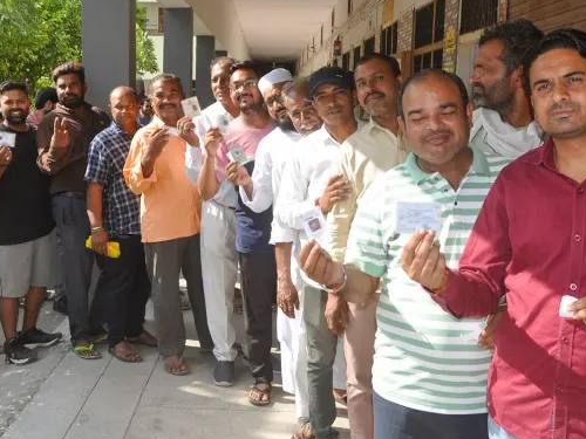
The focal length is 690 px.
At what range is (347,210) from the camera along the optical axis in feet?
10.0

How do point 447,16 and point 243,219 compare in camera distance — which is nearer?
point 243,219

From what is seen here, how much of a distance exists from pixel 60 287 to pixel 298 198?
360 cm

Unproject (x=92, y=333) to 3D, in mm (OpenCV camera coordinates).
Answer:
(-1522, 862, 5144)

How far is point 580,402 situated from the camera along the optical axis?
1791 mm

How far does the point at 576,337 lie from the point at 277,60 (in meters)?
41.7

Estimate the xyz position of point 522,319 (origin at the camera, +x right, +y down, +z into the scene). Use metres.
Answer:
(0.60, 0.26, 1.88)

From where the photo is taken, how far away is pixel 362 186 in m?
3.07

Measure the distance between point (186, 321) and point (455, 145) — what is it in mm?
4070

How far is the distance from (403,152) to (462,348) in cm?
118

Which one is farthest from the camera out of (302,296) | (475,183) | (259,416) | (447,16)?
(447,16)

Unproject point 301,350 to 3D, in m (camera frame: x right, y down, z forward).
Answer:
(0.05, 0.70, 3.71)

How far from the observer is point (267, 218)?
4234mm

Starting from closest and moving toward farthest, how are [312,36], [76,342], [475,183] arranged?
1. [475,183]
2. [76,342]
3. [312,36]

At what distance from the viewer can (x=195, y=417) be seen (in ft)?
13.3

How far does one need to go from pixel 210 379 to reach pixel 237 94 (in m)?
1.90

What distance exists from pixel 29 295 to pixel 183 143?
1616 mm

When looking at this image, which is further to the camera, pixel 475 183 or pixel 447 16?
pixel 447 16

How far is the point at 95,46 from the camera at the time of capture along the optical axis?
252 inches

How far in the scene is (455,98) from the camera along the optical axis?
2285 millimetres

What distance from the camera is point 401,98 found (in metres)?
2.35

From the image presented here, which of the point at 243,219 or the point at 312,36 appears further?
the point at 312,36

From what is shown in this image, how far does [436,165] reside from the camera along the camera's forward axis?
2288 mm
